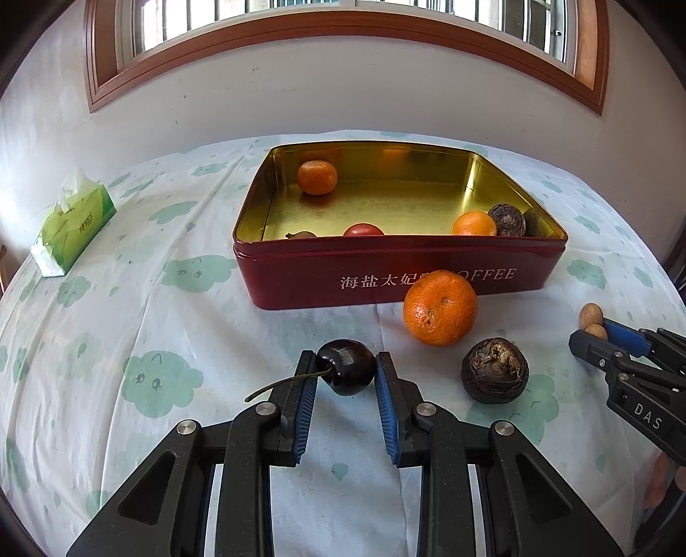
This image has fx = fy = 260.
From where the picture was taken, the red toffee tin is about 0.15 m away.
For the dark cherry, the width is 0.02 m.
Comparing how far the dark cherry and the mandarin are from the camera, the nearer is the dark cherry.
